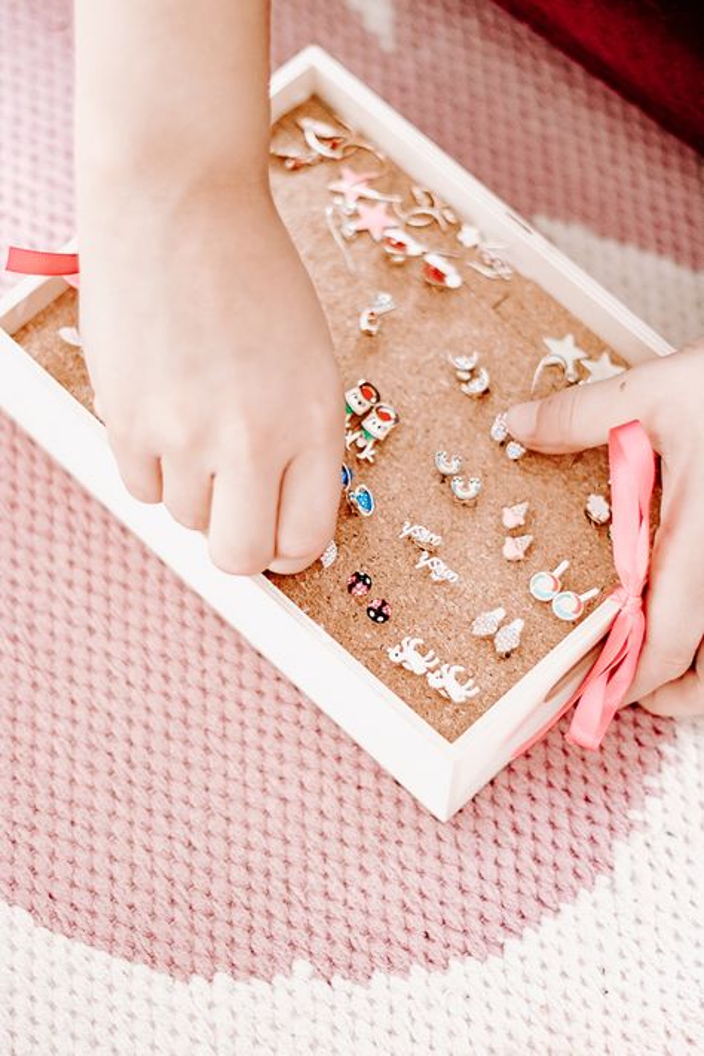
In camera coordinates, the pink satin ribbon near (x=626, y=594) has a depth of 60.4 cm.
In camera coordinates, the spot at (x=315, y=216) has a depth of 66.0 cm.
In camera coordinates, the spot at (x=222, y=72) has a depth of 53.3 cm.
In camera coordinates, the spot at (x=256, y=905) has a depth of 61.8 cm.
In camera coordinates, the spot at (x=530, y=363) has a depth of 64.8 cm.
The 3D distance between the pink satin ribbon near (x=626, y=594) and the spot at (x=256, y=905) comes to 15.0 cm.
